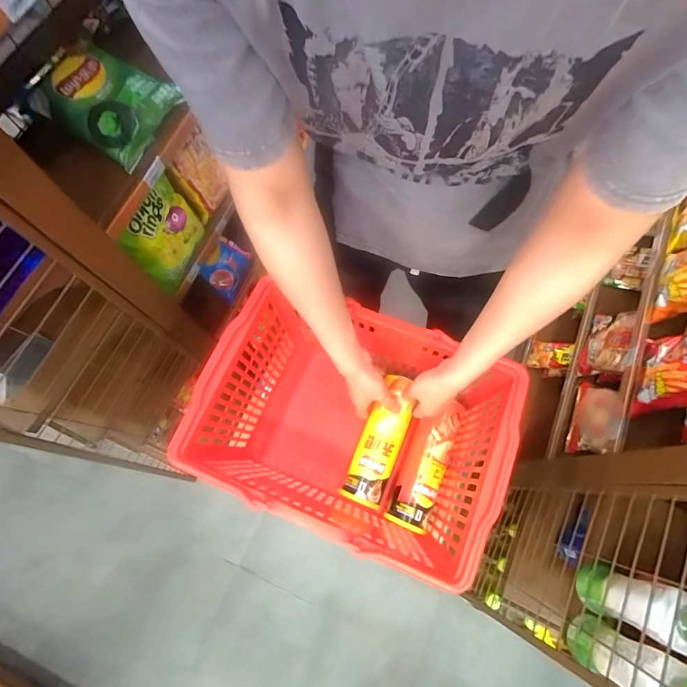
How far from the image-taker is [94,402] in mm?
664

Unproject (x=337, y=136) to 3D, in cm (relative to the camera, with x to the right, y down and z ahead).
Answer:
(-0.5, -19.1, 36.7)

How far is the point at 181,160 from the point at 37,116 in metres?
0.233

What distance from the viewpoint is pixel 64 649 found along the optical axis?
4.353ft

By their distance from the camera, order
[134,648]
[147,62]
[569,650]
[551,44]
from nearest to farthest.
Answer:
[551,44], [569,650], [147,62], [134,648]

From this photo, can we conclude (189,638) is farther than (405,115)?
Yes

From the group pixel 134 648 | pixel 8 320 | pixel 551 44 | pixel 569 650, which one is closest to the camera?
pixel 551 44

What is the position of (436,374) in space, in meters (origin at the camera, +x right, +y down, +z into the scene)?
(0.131, 0.044, 0.546)

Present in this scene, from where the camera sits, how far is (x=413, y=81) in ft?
0.908

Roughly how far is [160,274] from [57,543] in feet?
4.361

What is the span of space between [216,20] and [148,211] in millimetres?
545

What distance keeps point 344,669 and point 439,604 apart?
0.360 m

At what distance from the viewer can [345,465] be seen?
702 millimetres

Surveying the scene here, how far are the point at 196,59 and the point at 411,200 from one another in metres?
0.287

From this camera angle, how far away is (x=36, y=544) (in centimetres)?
149.0

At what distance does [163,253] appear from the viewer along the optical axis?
779 millimetres

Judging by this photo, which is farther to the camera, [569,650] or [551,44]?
[569,650]

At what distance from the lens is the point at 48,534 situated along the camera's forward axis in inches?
59.19

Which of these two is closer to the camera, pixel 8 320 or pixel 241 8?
pixel 241 8

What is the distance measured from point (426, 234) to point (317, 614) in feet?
4.233

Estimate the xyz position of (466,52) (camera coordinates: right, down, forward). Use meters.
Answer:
(0.078, -0.184, 0.248)

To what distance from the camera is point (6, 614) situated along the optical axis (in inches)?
54.91

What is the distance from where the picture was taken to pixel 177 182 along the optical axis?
2.688ft
